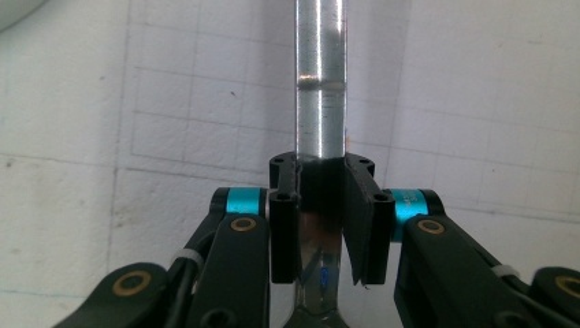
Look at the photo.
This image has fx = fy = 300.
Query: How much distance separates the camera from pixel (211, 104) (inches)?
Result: 5.3 inches
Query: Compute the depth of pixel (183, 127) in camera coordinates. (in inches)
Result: 5.3 inches
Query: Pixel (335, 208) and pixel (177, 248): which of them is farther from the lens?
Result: pixel (177, 248)
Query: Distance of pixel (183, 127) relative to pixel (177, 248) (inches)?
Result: 2.2 inches
